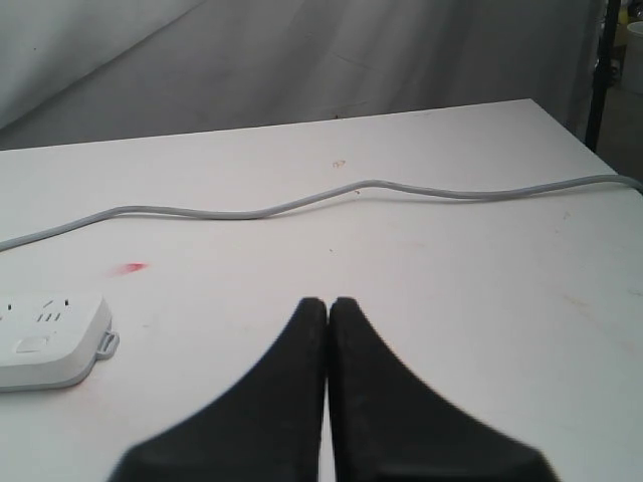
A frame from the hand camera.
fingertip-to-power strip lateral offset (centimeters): left 18.0
